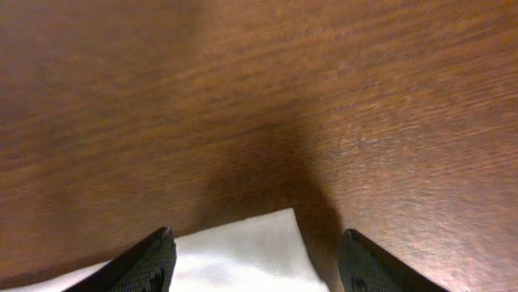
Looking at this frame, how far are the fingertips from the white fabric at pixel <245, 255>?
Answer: approx. 19 millimeters
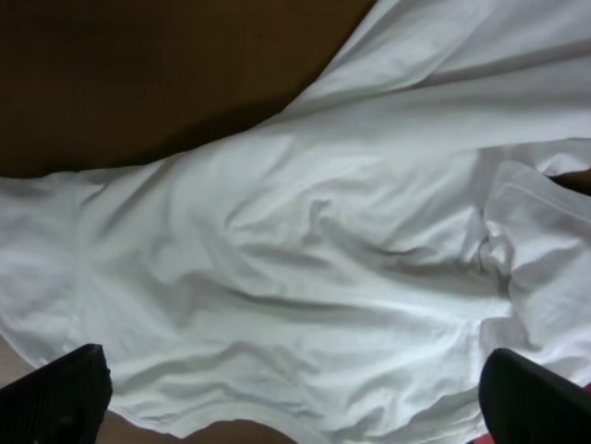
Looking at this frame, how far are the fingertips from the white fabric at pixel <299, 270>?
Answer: approx. 256 millimeters
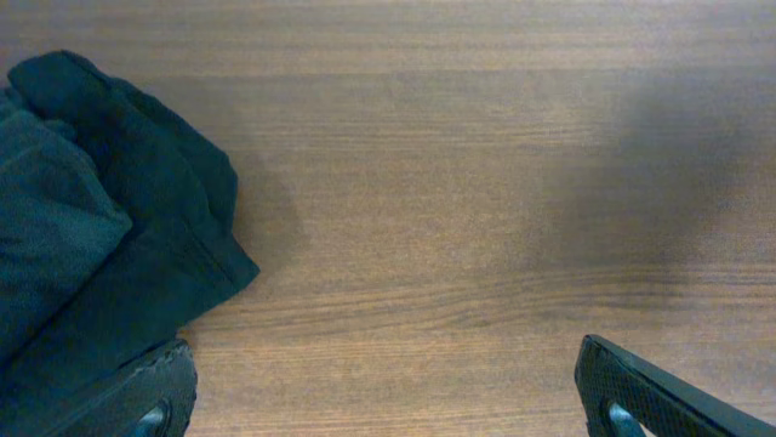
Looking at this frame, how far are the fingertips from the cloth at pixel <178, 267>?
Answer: approx. 212 millimeters
